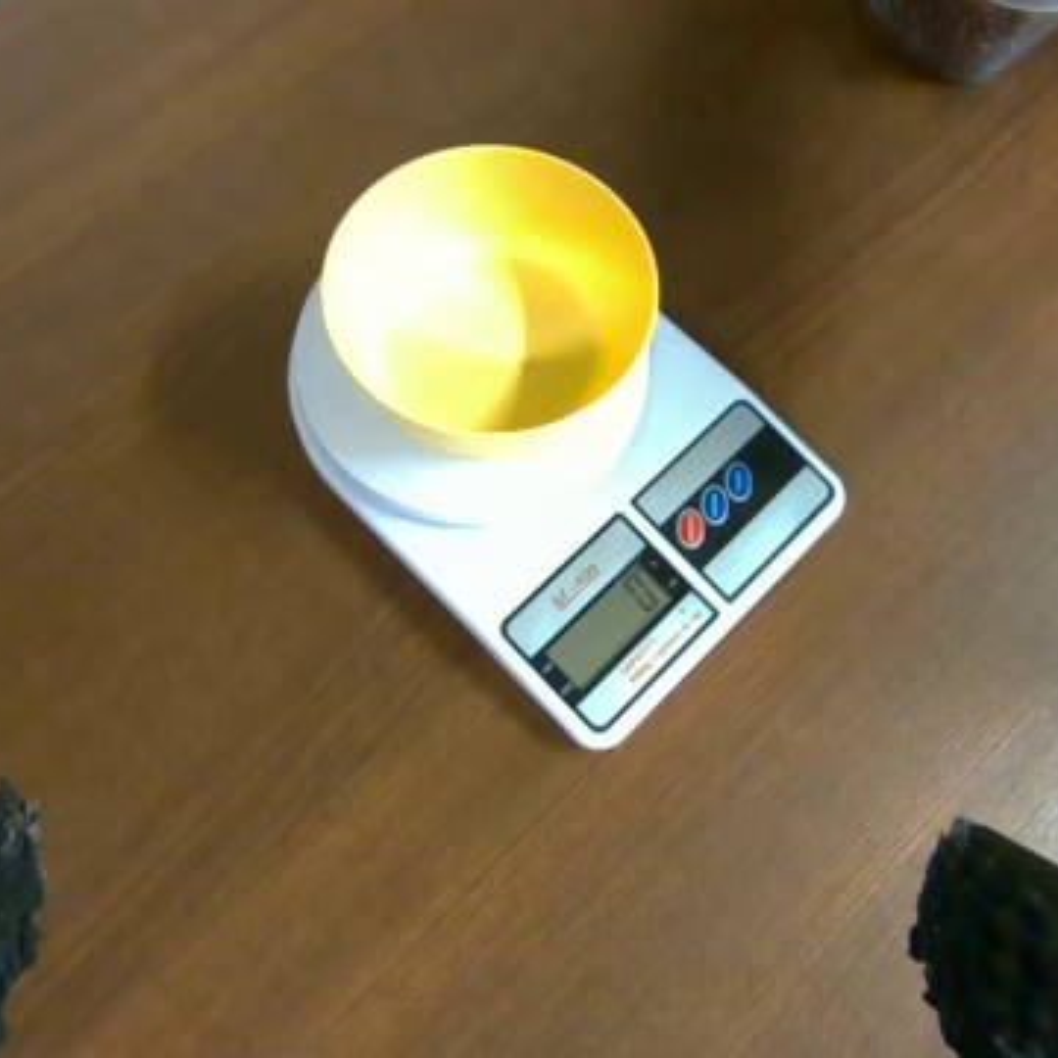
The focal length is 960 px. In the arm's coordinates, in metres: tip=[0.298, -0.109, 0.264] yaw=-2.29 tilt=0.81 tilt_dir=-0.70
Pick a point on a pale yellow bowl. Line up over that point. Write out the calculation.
Pale yellow bowl: at (489, 265)
Spot straight below the gripper: (499, 881)
Error right in the image ≈ -0.006 m
Error up in the image ≈ 0.235 m
Image right, in the arm's axes = (cos(yaw), sin(yaw)) = (cos(-2.29), sin(-2.29)) = (-0.659, -0.752)
Image up, in the arm's axes = (-sin(yaw), cos(yaw)) = (0.752, -0.659)
Move = error right × image right + error up × image up = -0.006 × (-0.659, -0.752) + 0.235 × (0.752, -0.659) = (0.181, -0.150) m
Target = tip + move = (0.298, -0.109) + (0.181, -0.150) = (0.479, -0.259) m
Distance to move = √(0.181² + (-0.150)²) = 0.235 m
Lined up before moving (within 0.02 m)? 0.235 ≥ 0.02, so no
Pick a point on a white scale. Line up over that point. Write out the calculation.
White scale: at (601, 562)
Spot straight below the gripper: (499, 881)
Error right in the image ≈ 0.038 m
Error up in the image ≈ 0.117 m
Image right, in the arm's axes = (cos(yaw), sin(yaw)) = (cos(-2.29), sin(-2.29)) = (-0.659, -0.752)
Image up, in the arm's axes = (-sin(yaw), cos(yaw)) = (0.752, -0.659)
Move = error right × image right + error up × image up = 0.038 × (-0.659, -0.752) + 0.117 × (0.752, -0.659) = (0.063, -0.106) m
Target = tip + move = (0.298, -0.109) + (0.063, -0.106) = (0.361, -0.215) m
Distance to move = √(0.063² + (-0.106)²) = 0.123 m
Lined up before moving (within 0.02 m)? 0.123 ≥ 0.02, so no
